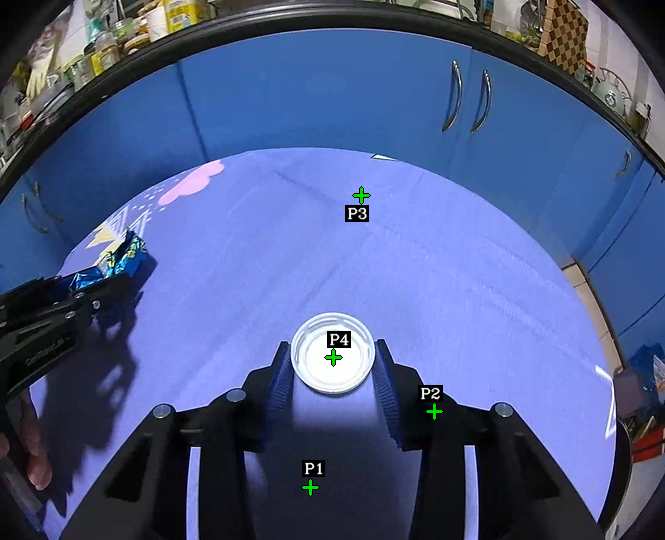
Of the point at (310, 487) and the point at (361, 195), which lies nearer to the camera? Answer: the point at (310, 487)
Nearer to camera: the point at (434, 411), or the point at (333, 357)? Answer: the point at (434, 411)
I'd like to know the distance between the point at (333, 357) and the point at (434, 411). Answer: 6 centimeters
